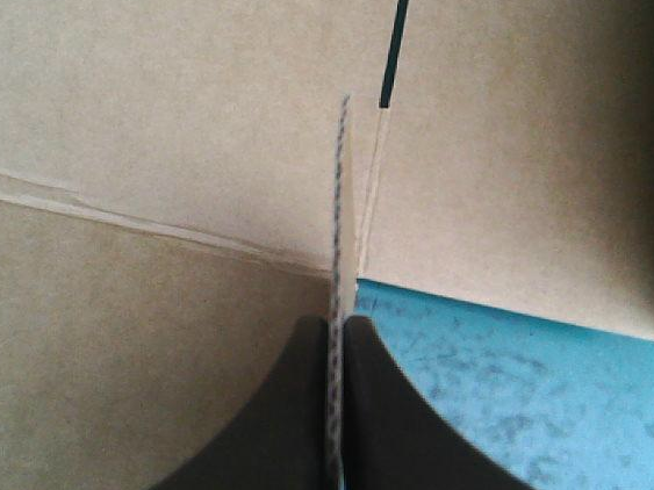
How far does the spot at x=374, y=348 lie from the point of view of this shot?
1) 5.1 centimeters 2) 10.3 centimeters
2)
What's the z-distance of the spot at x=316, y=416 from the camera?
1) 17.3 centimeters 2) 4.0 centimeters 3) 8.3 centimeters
3)
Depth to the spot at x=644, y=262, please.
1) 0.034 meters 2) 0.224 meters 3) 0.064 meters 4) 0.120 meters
2)
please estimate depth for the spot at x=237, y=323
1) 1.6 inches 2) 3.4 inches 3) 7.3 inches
3)
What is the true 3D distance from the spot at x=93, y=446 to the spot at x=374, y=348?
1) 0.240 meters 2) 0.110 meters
2)
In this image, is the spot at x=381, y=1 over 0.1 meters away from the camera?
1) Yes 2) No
1)
